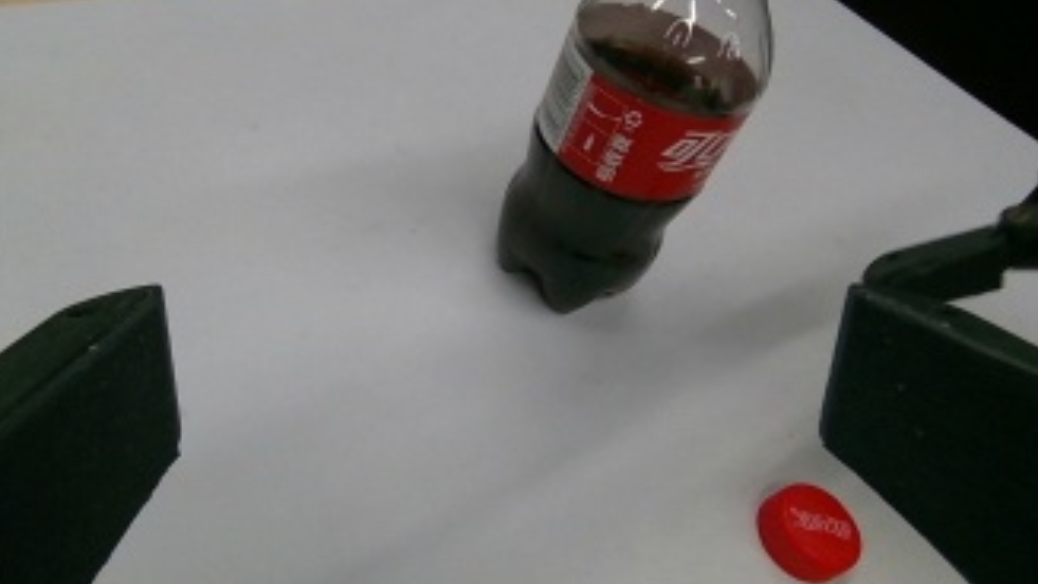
Between the round red plastic cap at x=807, y=525 and the bottle at x=658, y=84, the more distant from the lens is the round red plastic cap.
The breadth of the round red plastic cap at x=807, y=525 is about 3 centimeters.
